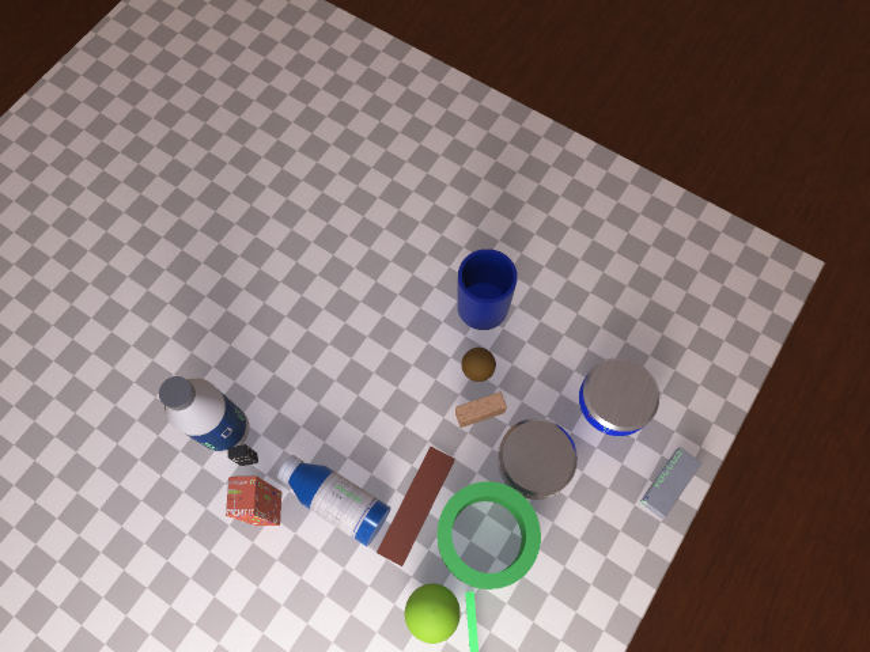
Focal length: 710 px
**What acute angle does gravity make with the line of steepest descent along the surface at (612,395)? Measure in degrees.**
90 degrees

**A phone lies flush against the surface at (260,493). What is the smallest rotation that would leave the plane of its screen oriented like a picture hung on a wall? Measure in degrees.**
1 degree

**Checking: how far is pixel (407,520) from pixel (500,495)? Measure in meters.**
0.111 metres

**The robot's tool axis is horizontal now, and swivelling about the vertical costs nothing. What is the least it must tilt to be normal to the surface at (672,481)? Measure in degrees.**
90 degrees

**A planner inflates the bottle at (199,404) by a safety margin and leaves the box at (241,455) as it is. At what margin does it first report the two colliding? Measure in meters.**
0.009 metres

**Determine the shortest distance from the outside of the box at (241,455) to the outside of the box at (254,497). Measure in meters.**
0.032 metres

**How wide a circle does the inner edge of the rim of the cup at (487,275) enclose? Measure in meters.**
0.057 metres

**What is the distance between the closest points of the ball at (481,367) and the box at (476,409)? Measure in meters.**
0.021 metres

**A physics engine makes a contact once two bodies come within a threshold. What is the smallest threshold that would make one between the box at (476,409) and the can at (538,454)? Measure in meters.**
0.021 metres

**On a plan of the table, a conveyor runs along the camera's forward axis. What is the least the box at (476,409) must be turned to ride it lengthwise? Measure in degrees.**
72 degrees

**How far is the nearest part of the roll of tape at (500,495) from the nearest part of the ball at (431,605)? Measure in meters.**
0.014 metres

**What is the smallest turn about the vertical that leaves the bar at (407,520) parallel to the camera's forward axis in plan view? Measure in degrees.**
28 degrees

